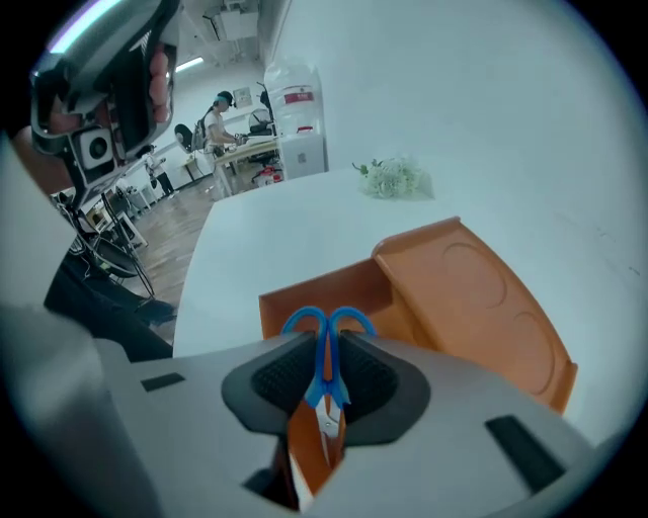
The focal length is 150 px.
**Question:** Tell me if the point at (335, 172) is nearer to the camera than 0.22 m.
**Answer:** no

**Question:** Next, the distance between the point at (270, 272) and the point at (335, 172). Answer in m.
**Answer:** 0.437 m

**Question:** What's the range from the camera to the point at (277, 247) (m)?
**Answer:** 0.272 m

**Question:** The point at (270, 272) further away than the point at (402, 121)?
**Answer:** no

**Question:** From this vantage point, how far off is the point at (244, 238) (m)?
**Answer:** 0.298 m

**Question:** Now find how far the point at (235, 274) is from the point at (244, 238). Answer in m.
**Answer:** 0.095 m

